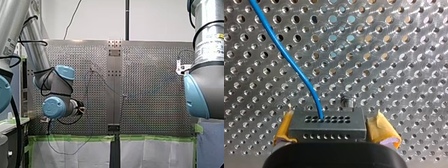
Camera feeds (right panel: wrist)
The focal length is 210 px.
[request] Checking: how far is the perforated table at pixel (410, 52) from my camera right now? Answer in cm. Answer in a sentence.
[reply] The perforated table at pixel (410, 52) sits 24.2 cm from the camera.
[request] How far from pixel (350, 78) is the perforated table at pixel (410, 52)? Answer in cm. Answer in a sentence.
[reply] The segment joining the perforated table at pixel (410, 52) and pixel (350, 78) has a length of 7.4 cm.
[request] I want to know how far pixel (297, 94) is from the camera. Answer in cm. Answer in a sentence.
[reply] The z-distance from the camera to pixel (297, 94) is 26.9 cm.
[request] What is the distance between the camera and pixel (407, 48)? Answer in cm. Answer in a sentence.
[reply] The photo places pixel (407, 48) at a depth of 24.0 cm.
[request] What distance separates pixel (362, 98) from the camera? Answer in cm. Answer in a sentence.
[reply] Pixel (362, 98) has a depth from the camera of 26.8 cm.
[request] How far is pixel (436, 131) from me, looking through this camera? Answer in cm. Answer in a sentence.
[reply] The range from the camera to pixel (436, 131) is 28.7 cm.
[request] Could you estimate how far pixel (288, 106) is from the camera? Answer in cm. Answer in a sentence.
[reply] The camera sees pixel (288, 106) at a depth of 27.7 cm.
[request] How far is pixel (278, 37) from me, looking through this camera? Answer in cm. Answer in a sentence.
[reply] Pixel (278, 37) sits 24.2 cm from the camera.
